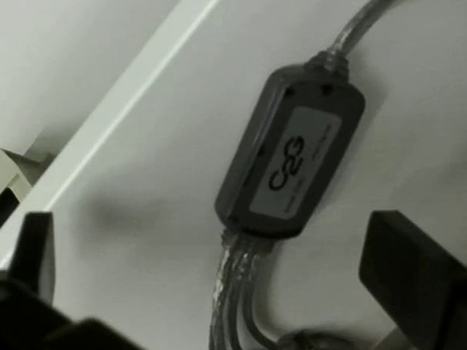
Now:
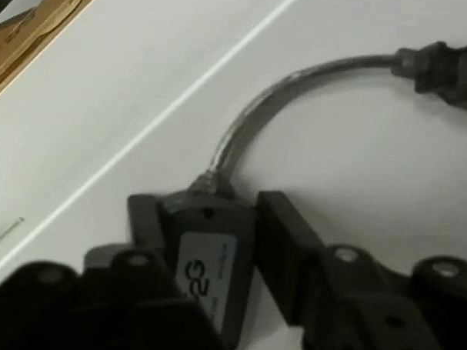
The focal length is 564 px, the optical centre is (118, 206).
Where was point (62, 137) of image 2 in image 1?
[24, 56]
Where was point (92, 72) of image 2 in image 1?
out of view
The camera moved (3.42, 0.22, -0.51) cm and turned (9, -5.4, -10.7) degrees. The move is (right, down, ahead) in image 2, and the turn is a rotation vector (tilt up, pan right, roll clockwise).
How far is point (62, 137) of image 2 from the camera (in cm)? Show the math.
In image 1: (24, 56)
Lens distortion: small
Without the rotation = (24, 56) rotated by (-9, 5.4, 10.7) degrees = (100, 139)
Disparity in x = 100 - 62 = 38 px
Pixels from centre = 100 - 118 = -18 px
Depth = (focal length * move right - pixels from centre * move ahead) / disparity = (564 * 3.42 - (-18) * (-0.51)) / 38 = (1928.88 - 9.18) / 38 = 1919.7 / 38 = 50.5 cm
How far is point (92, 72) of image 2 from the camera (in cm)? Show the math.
In image 1: out of view, so can't triangulate
Estimated depth ≈ 48.6 cm
